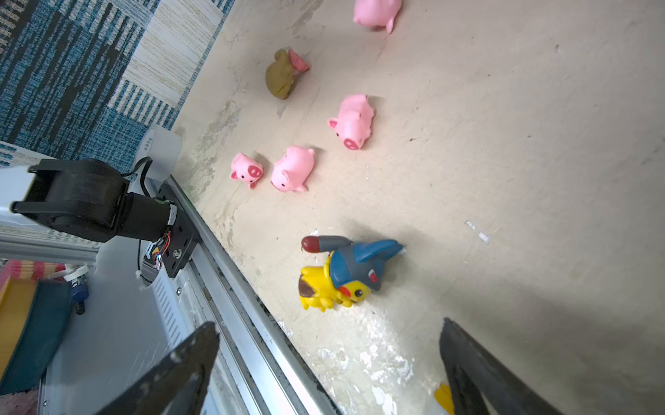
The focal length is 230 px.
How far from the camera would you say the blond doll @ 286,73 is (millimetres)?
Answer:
About 272 millimetres from the camera.
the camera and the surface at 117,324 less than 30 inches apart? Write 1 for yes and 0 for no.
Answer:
1
